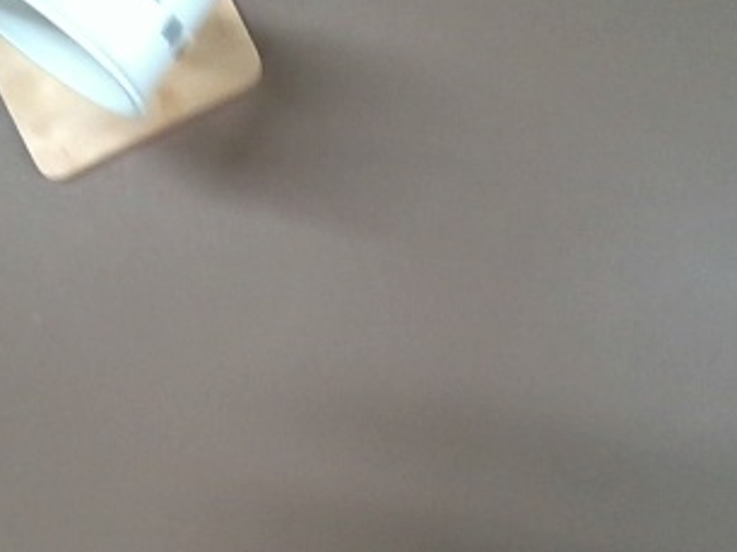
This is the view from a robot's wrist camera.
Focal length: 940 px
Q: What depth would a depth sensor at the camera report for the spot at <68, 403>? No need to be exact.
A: Roughly 60 cm.
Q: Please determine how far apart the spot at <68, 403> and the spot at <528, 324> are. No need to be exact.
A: Roughly 31 cm.
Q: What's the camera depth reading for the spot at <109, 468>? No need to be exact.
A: Roughly 61 cm.
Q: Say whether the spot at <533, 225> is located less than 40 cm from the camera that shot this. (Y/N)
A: N.
